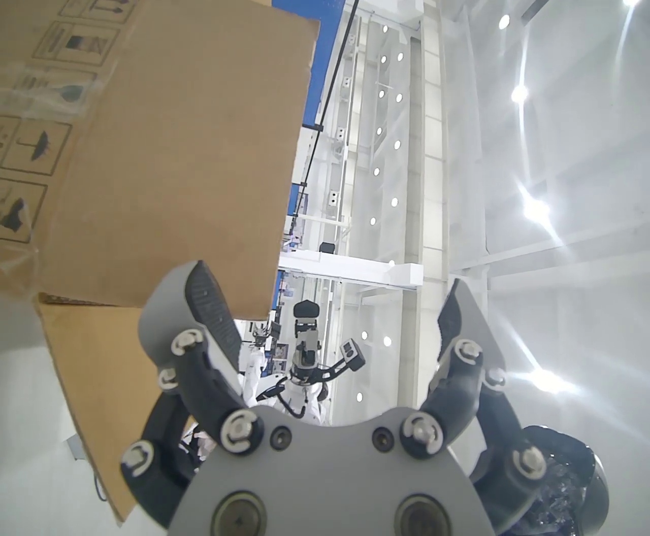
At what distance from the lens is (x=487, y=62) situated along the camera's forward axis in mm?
4356

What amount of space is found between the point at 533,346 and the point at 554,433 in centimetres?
416.4

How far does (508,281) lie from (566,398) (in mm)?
1834

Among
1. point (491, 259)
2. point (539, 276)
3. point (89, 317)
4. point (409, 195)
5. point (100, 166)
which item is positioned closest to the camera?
point (100, 166)

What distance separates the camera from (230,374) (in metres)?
0.084

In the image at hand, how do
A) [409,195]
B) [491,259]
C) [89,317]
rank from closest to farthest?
[89,317] → [491,259] → [409,195]

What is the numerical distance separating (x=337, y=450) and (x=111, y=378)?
0.161m

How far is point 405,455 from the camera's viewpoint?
0.053m

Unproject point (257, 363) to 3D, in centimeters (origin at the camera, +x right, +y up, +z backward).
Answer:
(-51.7, -66.0, -166.1)

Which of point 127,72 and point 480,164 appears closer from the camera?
point 127,72

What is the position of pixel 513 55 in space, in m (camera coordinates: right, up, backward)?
(3.163, 3.721, -3.842)

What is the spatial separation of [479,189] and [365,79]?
505.3cm

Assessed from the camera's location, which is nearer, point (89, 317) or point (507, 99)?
point (89, 317)

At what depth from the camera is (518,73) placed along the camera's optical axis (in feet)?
12.408

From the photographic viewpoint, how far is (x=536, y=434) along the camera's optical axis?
438 mm

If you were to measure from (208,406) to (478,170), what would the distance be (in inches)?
220.88

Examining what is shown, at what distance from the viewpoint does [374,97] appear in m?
7.021

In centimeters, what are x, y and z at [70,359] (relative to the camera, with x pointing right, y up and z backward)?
(-13.6, -4.7, -11.6)

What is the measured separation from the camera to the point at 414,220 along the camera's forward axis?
5.662 meters

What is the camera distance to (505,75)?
4.030m

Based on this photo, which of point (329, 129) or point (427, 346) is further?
point (329, 129)

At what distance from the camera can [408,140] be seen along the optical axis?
5868 millimetres

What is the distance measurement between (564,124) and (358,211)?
4629 millimetres
